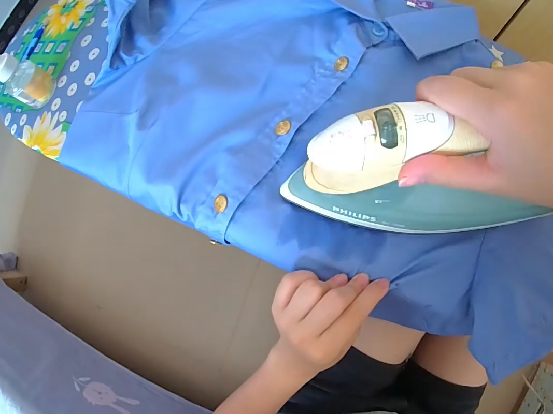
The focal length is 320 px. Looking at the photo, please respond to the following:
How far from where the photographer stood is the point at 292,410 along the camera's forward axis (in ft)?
1.265

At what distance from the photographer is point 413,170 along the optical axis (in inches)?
6.11

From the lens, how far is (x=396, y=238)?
0.245 meters

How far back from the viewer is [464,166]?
0.464 ft

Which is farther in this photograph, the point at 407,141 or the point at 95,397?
the point at 95,397

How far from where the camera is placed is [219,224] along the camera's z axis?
0.267 m

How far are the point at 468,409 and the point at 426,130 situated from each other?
429mm

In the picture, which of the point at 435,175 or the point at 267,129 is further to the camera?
the point at 267,129

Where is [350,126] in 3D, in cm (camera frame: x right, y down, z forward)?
(3.8, -4.3, 16.1)

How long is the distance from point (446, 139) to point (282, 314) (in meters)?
0.177

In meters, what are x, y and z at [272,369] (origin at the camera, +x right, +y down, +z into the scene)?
(-0.007, 0.160, 0.286)

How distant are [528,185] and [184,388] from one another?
0.935 metres

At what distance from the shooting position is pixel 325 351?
217 mm

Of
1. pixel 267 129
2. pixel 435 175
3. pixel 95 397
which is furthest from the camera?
pixel 95 397

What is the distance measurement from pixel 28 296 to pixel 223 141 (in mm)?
1144

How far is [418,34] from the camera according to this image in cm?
24.9

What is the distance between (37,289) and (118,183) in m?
0.974

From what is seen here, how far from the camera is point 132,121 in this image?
0.276 meters

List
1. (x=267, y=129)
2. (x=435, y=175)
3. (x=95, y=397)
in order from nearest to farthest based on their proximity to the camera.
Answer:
(x=435, y=175)
(x=267, y=129)
(x=95, y=397)

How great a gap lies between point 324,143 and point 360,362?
31.5 centimetres

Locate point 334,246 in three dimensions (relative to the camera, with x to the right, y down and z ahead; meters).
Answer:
(0.047, 0.031, 0.253)

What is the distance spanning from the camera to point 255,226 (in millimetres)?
264
